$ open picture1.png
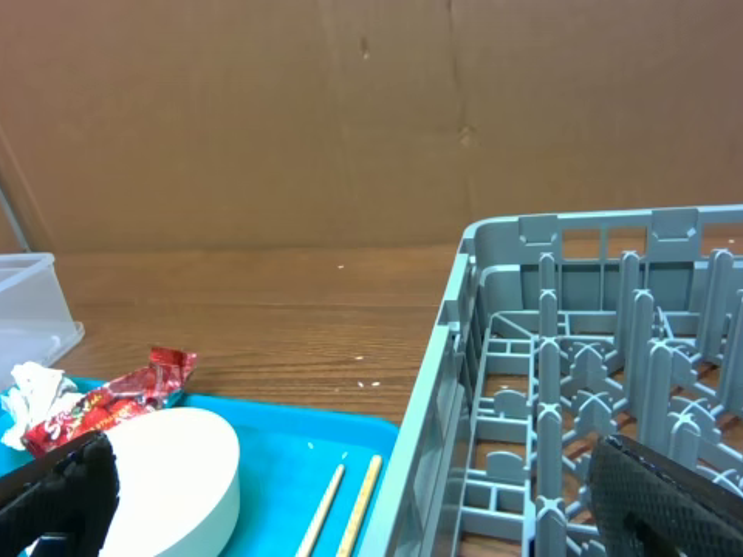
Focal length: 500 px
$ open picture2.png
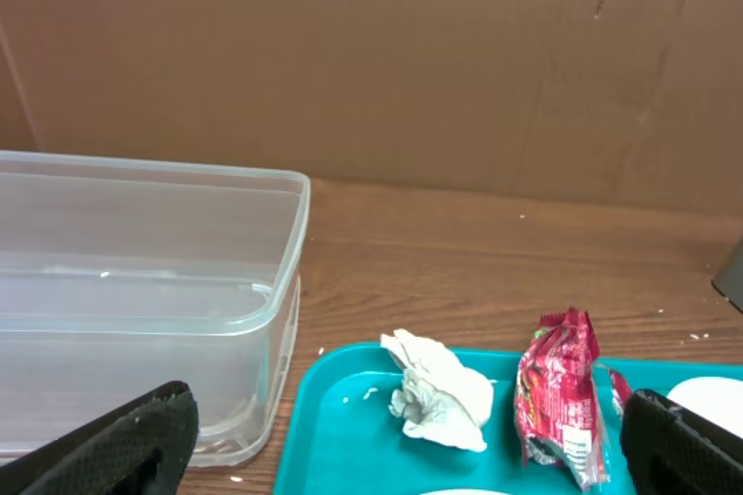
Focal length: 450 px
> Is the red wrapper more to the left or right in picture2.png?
Right.
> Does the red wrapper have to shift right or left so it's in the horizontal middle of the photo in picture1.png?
Right.
